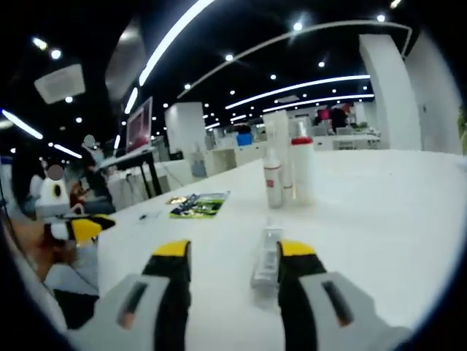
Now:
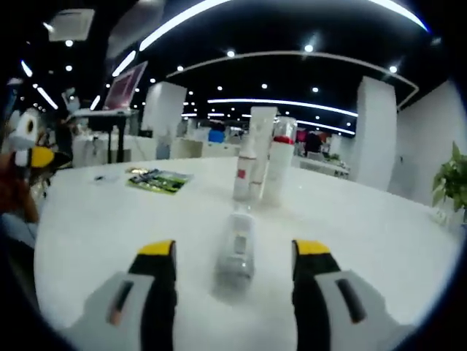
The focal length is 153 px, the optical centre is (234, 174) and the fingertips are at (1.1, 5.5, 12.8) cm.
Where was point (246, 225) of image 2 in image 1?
[276, 238]
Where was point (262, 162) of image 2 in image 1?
[287, 167]
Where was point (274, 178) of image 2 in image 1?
[301, 179]
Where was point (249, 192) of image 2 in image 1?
[282, 197]
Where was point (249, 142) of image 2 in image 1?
[269, 153]
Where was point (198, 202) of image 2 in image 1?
[237, 219]
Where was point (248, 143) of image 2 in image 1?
[269, 154]
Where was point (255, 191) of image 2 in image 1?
[288, 195]
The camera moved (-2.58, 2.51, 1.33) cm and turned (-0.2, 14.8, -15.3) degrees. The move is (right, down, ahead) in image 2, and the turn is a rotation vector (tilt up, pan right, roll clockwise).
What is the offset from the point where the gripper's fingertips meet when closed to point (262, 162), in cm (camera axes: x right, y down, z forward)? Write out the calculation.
In image 1: (287, 167)
Lens distortion: too large to triangulate
Depth ≈ 28.9 cm
Right of the camera = (x − centre x) × depth / focal length = (262 − 234) × 28.9 / 153 = 5.3 cm
Down from the camera = (y − centre y) × depth / focal length = (162 − 174) × 28.9 / 153 = -2.3 cm
Offset = (right, down, depth) − fingertips = (5.3, -2.3, 28.9) − (1.1, 5.5, 12.8) = (4.2, -7.8, 16.1) cm
Between the fingers? no
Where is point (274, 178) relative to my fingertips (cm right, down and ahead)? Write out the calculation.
In image 1: (301, 179)
Lens distortion: too large to triangulate
Depth ≈ 26.2 cm
Right of the camera ≈ 7.0 cm
Down from the camera ≈ 0.6 cm
Offset = (right, down, depth) − fingertips = (7.0, 0.6, 26.2) − (1.1, 5.5, 12.8) = (5.9, -4.9, 13.4) cm
Between the fingers? no
